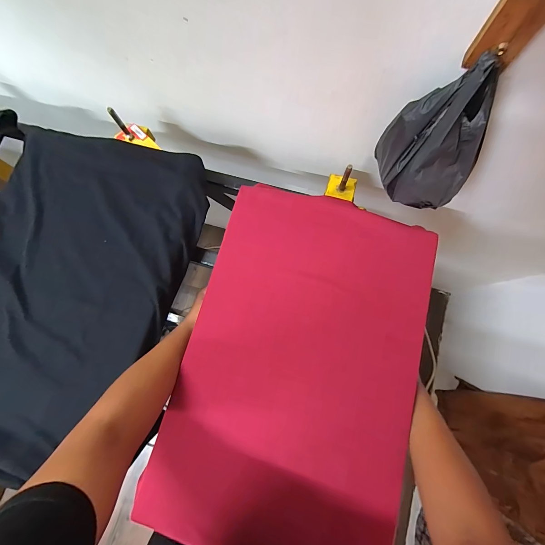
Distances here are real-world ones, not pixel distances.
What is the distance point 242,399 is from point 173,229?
1.138 feet

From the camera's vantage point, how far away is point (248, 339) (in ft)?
1.704

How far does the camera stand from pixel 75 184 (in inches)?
22.66

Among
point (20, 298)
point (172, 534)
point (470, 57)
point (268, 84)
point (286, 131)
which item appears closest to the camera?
point (470, 57)

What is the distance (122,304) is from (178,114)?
1.538ft

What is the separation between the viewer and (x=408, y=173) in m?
0.440

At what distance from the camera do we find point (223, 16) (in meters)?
0.548

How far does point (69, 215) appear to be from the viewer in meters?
0.556

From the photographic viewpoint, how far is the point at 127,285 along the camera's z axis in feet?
1.679

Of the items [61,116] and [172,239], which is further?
[61,116]

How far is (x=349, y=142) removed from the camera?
727 millimetres

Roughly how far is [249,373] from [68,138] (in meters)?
0.651

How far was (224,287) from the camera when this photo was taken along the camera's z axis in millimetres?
518

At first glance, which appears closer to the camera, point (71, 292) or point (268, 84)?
point (71, 292)

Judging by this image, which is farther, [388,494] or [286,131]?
[286,131]

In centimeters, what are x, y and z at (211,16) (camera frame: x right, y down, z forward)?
(-12.1, -50.8, 53.8)

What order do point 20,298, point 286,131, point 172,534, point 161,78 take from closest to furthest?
point 172,534 < point 20,298 < point 161,78 < point 286,131

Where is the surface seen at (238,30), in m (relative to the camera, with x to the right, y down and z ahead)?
(-0.072, -0.515, 0.577)

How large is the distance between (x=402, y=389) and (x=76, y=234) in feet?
2.249

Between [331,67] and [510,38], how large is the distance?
1.404 ft

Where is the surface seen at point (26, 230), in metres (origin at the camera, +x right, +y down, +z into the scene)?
(-0.492, -0.083, 0.543)

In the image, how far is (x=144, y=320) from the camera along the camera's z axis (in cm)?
50.3

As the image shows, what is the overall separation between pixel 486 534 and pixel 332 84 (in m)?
0.845
